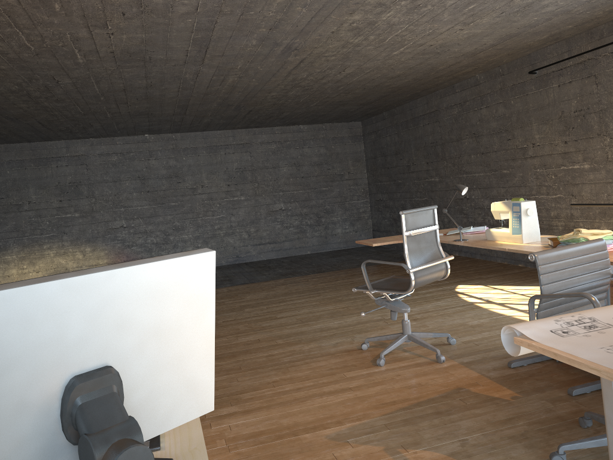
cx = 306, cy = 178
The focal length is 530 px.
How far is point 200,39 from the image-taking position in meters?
4.30

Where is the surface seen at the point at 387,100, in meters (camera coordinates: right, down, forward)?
(1.31, -1.26, 8.59)

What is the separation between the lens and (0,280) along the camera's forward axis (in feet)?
29.8

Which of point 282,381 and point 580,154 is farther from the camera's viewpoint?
point 580,154

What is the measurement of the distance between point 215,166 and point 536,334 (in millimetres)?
9048

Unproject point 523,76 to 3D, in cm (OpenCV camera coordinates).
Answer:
(256, -120, 624)

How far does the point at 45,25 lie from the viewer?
364 centimetres

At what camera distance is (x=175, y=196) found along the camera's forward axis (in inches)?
392

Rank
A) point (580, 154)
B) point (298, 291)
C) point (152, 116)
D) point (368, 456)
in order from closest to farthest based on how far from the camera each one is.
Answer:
point (368, 456) < point (580, 154) < point (298, 291) < point (152, 116)

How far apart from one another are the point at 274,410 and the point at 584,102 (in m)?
4.41

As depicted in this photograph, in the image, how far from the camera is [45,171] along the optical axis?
9360 mm

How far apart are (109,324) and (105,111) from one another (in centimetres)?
677

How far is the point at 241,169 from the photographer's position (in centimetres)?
1033

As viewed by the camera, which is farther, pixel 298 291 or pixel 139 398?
pixel 298 291

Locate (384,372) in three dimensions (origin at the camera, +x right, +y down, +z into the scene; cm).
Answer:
(50, 124, 338)

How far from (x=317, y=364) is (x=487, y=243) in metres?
1.43

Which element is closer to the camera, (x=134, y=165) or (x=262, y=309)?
(x=262, y=309)

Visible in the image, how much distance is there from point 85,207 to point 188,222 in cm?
185

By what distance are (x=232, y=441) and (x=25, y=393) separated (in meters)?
2.14

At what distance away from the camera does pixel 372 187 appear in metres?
10.8

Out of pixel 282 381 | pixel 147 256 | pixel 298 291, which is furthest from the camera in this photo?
pixel 147 256

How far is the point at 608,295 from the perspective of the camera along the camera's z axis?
245 cm

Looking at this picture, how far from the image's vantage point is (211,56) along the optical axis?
484 centimetres
